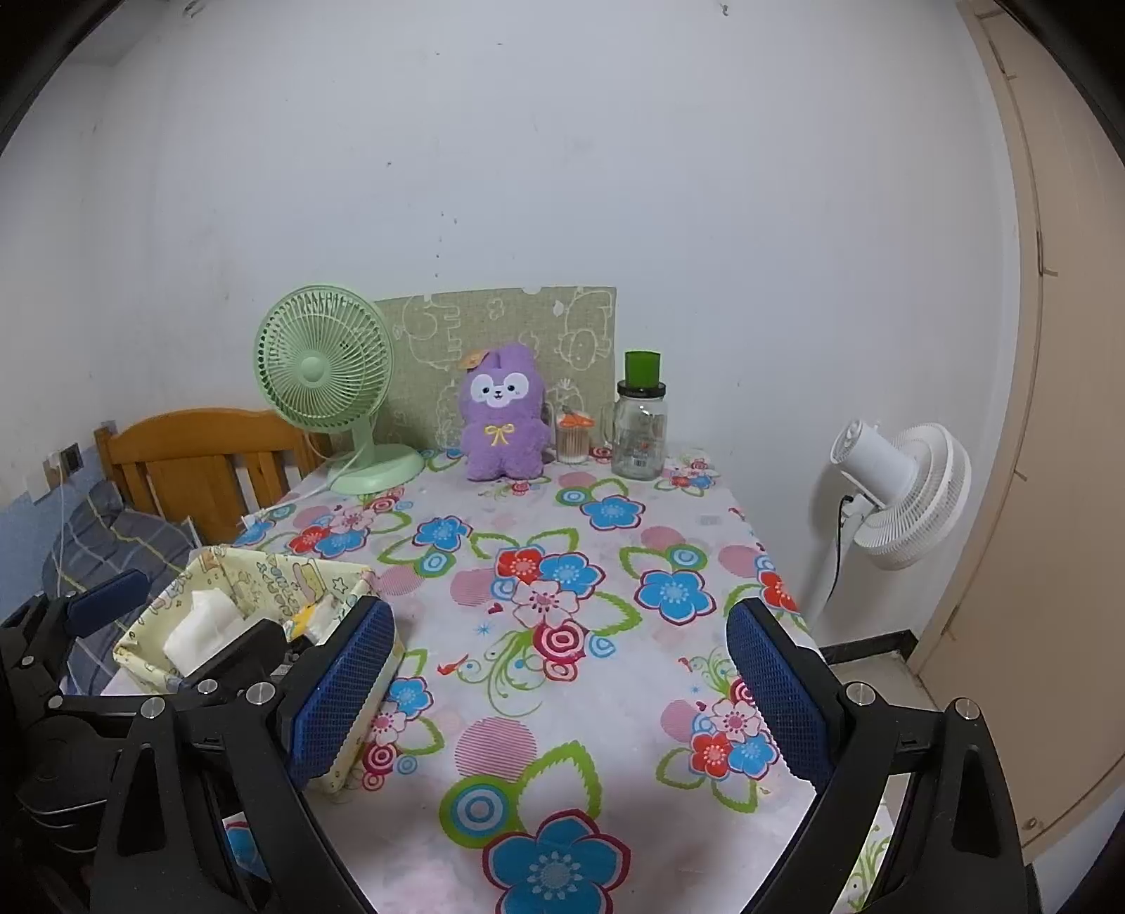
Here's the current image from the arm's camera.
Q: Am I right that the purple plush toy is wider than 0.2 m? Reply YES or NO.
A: NO
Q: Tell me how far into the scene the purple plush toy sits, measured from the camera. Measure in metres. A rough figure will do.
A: approximately 0.64 m
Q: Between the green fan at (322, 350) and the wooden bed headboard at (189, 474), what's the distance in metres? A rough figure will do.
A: approximately 0.70 m
